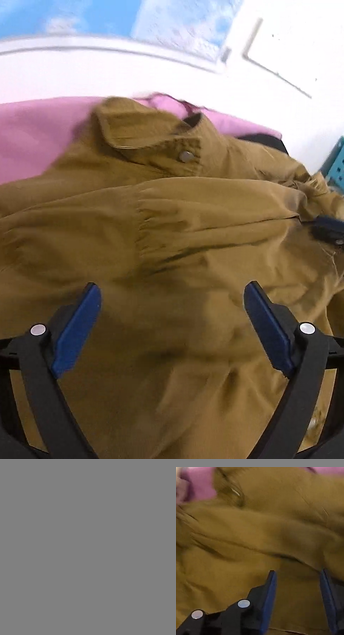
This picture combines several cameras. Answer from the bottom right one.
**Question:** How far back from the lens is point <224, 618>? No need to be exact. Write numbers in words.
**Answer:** Seven centimetres.

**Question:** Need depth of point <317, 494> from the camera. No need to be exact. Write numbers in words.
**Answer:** Seventeen centimetres.

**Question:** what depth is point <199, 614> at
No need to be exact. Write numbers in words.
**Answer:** Seven centimetres.

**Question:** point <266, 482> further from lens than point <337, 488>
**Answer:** Yep.

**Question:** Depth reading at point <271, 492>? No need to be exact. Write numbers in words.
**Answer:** Twenty centimetres.

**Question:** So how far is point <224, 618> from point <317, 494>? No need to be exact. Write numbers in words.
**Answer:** Sixteen centimetres.

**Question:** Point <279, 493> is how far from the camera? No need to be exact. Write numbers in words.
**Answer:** Twenty centimetres.

